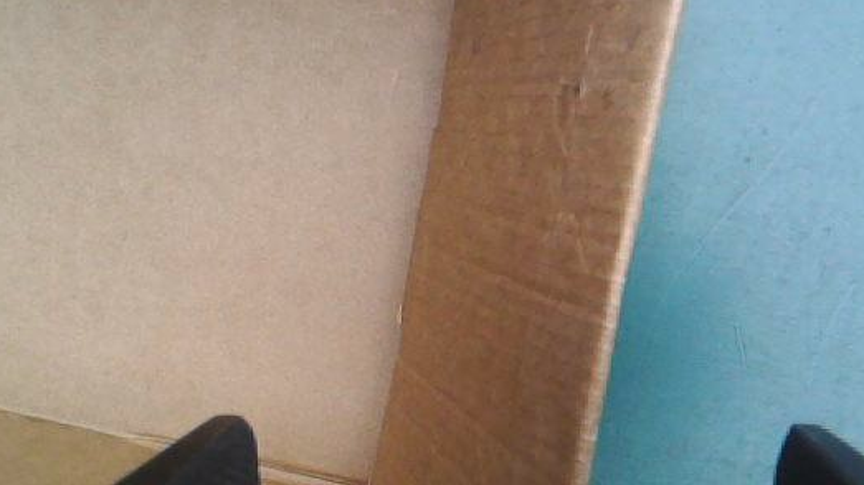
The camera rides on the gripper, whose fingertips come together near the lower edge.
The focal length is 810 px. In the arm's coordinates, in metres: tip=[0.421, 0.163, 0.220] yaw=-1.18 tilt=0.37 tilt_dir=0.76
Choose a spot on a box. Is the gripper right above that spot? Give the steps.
Box: pixel (517, 286)
Where the gripper would land: (535, 433)
Offset right in the picture ≈ -0.007 m
Offset up in the picture ≈ 0.026 m
Picture right, in the arm's axes = (cos(yaw), sin(yaw)) = (cos(-1.18), sin(-1.18)) = (0.381, -0.925)
Picture up, in the arm's axes = (-sin(yaw), cos(yaw)) = (0.925, 0.381)
Move = offset right · picture right + offset up · picture up = -0.007 · (0.381, -0.925) + 0.026 · (0.925, 0.381) = (0.021, 0.016) m
New position = tip + move = (0.421, 0.163) + (0.021, 0.016) = (0.442, 0.179) m
Length of the move = √(0.021² + 0.016²) = 0.026 m
Lined up (within 0.02 m)? 0.026 ≥ 0.02, so no
